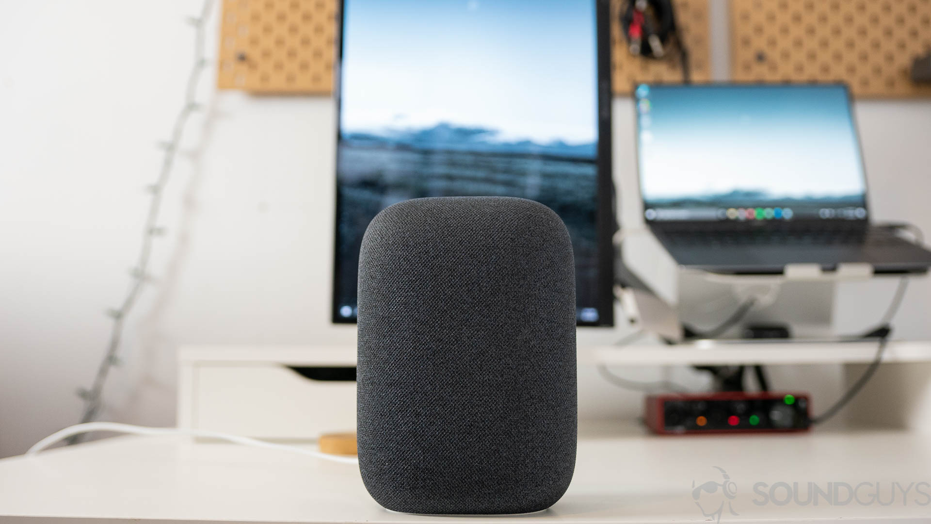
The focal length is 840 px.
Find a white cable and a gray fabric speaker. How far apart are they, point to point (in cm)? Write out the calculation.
White cable: at (174, 431), depth: about 65.3 cm
Gray fabric speaker: at (465, 356), depth: about 45.5 cm
Difference across the image: about 24.0 cm
Depth difference = 65.3 - 45.5 = 19.8 cm
Straight-line distance = sqrt(difference across the image^2 + depth difference^2) = sqrt(24.0^2 + 19.8^2) = 31.1 cm
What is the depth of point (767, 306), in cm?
87.5
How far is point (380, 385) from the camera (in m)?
0.46
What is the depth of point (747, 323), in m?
0.88
